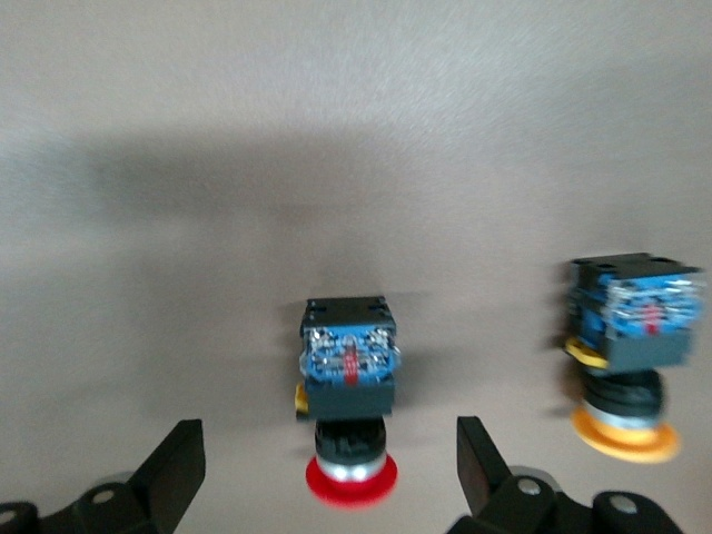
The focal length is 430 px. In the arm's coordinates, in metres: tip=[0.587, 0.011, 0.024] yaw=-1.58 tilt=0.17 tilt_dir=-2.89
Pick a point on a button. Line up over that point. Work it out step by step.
Button: at (350, 384)
Where the gripper would land: (330, 424)
Error right in the image ≈ 0.008 m
Error up in the image ≈ 0.019 m
Image right, in the arm's axes = (cos(yaw), sin(yaw)) = (cos(-1.58), sin(-1.58)) = (-0.009, -1.000)
Image up, in the arm's axes = (-sin(yaw), cos(yaw)) = (1.000, -0.009)
Move = error right * image right + error up * image up = 0.008 * (-0.009, -1.000) + 0.019 * (1.000, -0.009) = (0.019, -0.008) m
Goal = tip + move = (0.587, 0.011) + (0.019, -0.008) = (0.606, 0.003) m
Distance to move = sqrt(0.019^2 + (-0.008)^2) = 0.021 m
Lined up before moving (within 0.02 m)? 0.021 >= 0.02, so no
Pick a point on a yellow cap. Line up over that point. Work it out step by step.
Yellow cap: at (628, 441)
Where the gripper would land: (330, 424)
Error right in the image ≈ 0.118 m
Error up in the image ≈ -0.013 m
Image right, in the arm's axes = (cos(yaw), sin(yaw)) = (cos(-1.58), sin(-1.58)) = (-0.009, -1.000)
Image up, in the arm's axes = (-sin(yaw), cos(yaw)) = (1.000, -0.009)
Move = error right * image right + error up * image up = 0.118 * (-0.009, -1.000) + (-0.013) * (1.000, -0.009) = (-0.014, -0.118) m
Goal = tip + move = (0.587, 0.011) + (-0.014, -0.118) = (0.573, -0.107) m
Distance to move = sqrt((-0.014)^2 + (-0.118)^2) = 0.119 m
Lined up before moving (within 0.02 m)? 0.119 >= 0.02, so no
